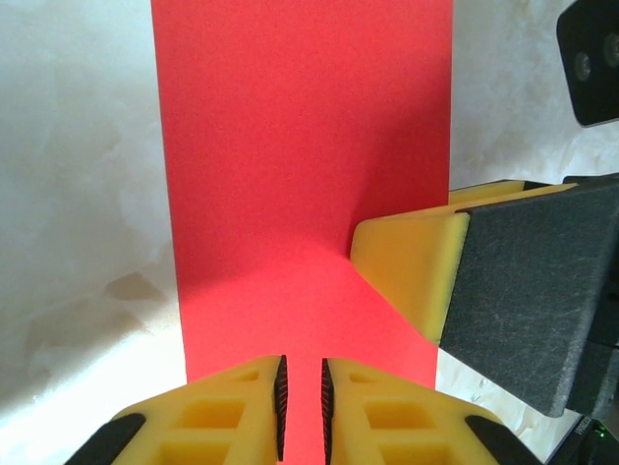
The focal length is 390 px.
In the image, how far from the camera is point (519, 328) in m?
0.10

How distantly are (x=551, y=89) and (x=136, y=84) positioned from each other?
0.25 m

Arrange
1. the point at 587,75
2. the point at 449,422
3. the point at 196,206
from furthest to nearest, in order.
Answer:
the point at 587,75 → the point at 196,206 → the point at 449,422

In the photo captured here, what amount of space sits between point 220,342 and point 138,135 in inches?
2.57

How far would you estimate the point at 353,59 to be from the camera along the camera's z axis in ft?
0.42

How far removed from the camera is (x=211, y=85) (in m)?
0.11

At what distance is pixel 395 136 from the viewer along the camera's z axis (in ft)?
0.45

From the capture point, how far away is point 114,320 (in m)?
0.10

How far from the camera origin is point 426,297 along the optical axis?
4.00 inches

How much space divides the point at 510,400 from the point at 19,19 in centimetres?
32.5

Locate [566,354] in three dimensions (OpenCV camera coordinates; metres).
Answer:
(0.062, 0.030, 0.094)

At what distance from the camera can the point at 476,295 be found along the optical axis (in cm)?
9.8

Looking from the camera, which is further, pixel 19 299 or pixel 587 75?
pixel 587 75

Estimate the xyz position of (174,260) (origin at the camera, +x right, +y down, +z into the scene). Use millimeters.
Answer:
(-38, 8, 109)

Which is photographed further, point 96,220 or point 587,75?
point 587,75

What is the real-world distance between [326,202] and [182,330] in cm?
6.1

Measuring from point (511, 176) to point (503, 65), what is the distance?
62 mm

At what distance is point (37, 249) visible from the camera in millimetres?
88

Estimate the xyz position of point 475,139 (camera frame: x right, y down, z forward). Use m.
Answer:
(0.083, -0.047, 0.196)

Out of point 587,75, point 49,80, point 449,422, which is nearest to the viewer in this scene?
point 449,422

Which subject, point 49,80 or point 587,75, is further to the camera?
point 587,75

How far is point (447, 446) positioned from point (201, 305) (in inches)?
3.10

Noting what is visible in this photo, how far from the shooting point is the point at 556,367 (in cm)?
9.5
